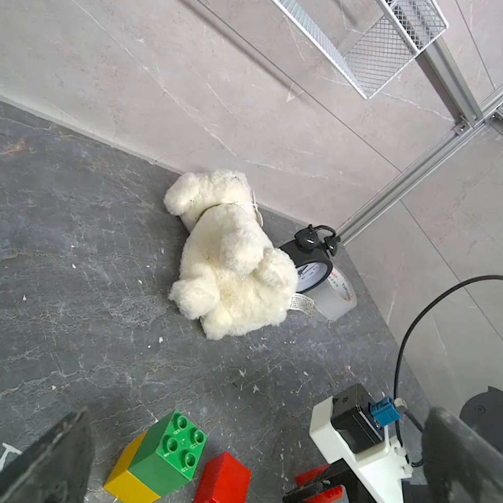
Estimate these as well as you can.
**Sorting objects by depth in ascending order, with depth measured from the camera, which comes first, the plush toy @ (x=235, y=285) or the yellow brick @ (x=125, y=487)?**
The yellow brick

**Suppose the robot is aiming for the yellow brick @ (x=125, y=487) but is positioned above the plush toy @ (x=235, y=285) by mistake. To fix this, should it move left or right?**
Left

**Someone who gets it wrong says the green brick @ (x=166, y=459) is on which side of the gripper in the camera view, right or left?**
Right

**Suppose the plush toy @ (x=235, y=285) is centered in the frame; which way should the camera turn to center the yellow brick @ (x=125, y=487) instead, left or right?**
Left

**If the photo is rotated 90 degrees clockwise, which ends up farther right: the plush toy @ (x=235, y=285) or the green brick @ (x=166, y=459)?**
The plush toy

